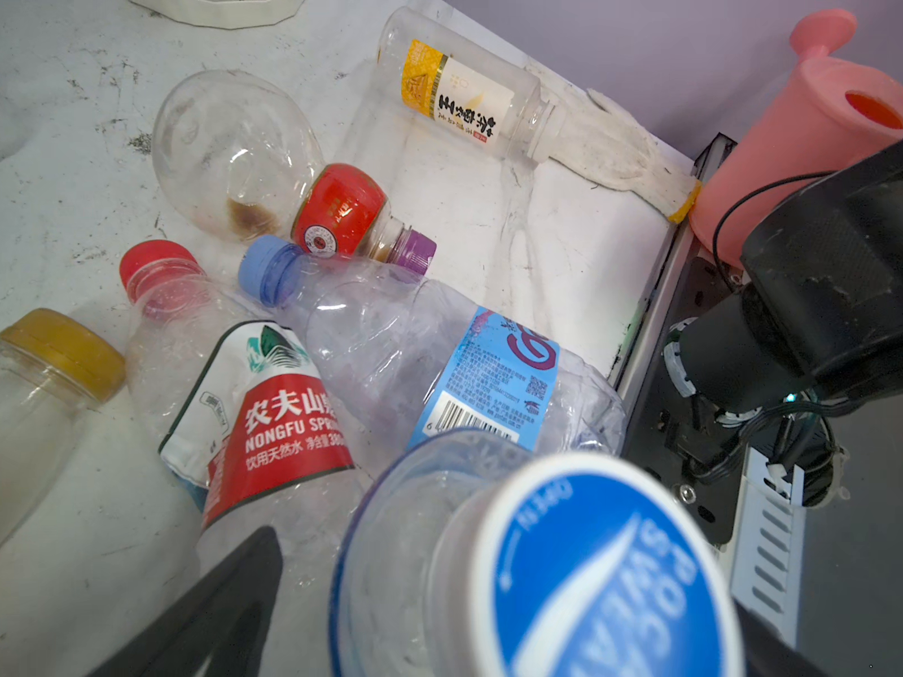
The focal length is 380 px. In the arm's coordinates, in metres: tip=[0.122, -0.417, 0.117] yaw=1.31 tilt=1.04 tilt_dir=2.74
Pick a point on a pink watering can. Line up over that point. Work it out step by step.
Pink watering can: pixel (841, 111)
Where the gripper would land: (457, 552)
Offset right in the image ≈ 0.243 m
Offset up in the image ≈ 0.228 m
Image right, in the arm's axes = (cos(yaw), sin(yaw)) = (cos(1.31), sin(1.31)) = (0.258, 0.966)
Image up, in the arm's axes = (-sin(yaw), cos(yaw)) = (-0.966, 0.258)
Move = offset right × image right + offset up × image up = 0.243 × (0.258, 0.966) + 0.228 × (-0.966, 0.258) = (-0.158, 0.294) m
Target = tip + move = (0.122, -0.417) + (-0.158, 0.294) = (-0.036, -0.123) m
Distance to move = √((-0.158)² + 0.294²) = 0.334 m
Lined up before moving (within 0.02 m)? 0.334 ≥ 0.02, so no
